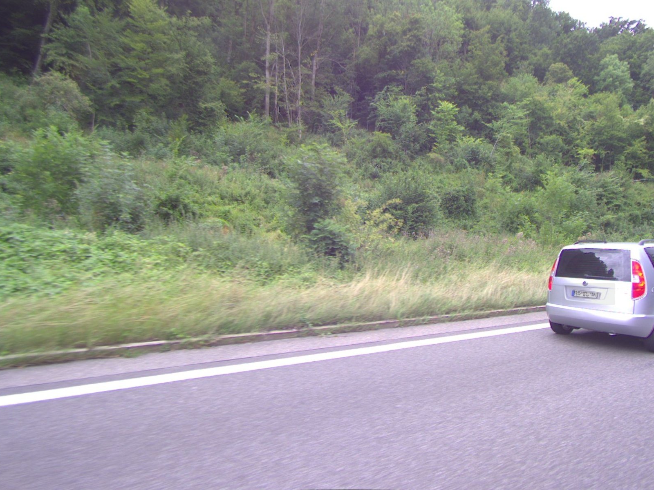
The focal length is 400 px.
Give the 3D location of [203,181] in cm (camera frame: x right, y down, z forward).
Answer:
(-760, -382, 2549)

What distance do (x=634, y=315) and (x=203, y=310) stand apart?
20.7ft

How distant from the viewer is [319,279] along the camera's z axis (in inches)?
370

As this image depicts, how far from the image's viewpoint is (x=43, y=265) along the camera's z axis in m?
8.04

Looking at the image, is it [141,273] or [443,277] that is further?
[443,277]

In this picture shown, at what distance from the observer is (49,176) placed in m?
16.0

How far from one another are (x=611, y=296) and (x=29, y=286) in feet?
27.9

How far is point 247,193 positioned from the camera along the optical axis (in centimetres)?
2595

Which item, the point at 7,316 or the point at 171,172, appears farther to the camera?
the point at 171,172

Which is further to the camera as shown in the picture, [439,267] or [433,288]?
[439,267]

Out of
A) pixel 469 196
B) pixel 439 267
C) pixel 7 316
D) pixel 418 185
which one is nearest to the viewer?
pixel 7 316

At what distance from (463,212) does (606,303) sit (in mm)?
35182

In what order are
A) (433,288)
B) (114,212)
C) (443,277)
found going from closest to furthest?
(433,288)
(443,277)
(114,212)

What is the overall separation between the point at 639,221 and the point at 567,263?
4614 centimetres

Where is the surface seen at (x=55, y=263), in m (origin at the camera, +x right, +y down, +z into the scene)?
(-5.21, 0.35, 8.08)

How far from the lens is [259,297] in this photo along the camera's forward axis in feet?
24.6

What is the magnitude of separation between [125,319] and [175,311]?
2.37 feet

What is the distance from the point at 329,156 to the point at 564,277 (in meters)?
8.72

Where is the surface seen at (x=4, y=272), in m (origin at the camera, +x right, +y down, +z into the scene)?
(-5.33, 0.44, 7.00)

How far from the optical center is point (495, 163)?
45.5 m

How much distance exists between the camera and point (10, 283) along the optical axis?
6.75 meters

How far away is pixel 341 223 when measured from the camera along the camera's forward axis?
12804 millimetres

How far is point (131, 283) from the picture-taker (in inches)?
291
